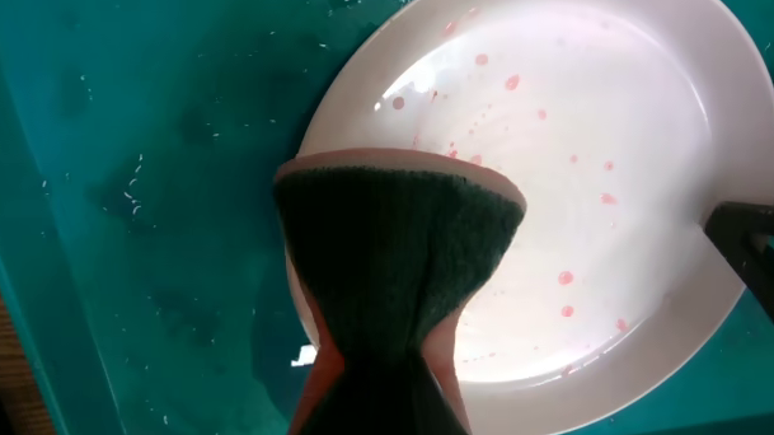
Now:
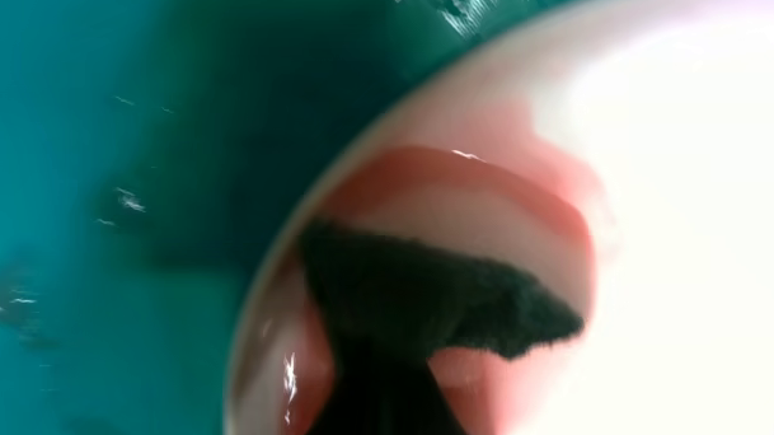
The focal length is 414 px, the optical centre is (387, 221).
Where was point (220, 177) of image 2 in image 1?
[261, 106]
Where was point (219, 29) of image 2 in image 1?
[259, 14]
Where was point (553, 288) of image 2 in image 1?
[474, 168]
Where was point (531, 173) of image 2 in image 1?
[451, 92]
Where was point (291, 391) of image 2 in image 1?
hidden
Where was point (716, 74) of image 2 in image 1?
[548, 27]
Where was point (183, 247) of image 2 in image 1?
[237, 155]
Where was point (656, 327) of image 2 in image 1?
[543, 193]
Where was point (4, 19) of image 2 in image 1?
[133, 14]
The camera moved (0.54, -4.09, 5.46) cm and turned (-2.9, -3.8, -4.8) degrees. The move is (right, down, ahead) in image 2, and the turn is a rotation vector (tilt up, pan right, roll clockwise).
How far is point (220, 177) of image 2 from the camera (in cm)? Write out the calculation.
Same point in image 1: (261, 106)
Lens distortion: small
Corrected for the turn = (261, 106) rotated by (2.9, 3.8, 4.8) degrees = (300, 76)
Shift in y = 76 - 177 = -101 px
Pixels from centre = 76 - 221 = -145 px
Depth = (focal length · move down - pixels from centre · move ahead) / shift = (414 · (-4.09) - (-145) · 5.46) / (-101) = (-1693.26 - (-791.7)) / (-101) = -901.56 / (-101) = 8.9 cm
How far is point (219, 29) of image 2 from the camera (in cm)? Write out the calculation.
Same point in image 1: (259, 14)
Lens distortion: small
Corrected for the turn = (259, 14) rotated by (2.9, 3.8, 4.8) degrees = (304, -18)
Shift in x = 304 - 219 = 85 px
Pixels from centre = 304 - 387 = -83 px
Depth = (focal length · move right - pixels from centre · move ahead) / shift = (414 · 0.54 - (-83) · 5.46) / 85 = (223.56 - (-453.18)) / 85 = 676.74 / 85 = 8.0 cm
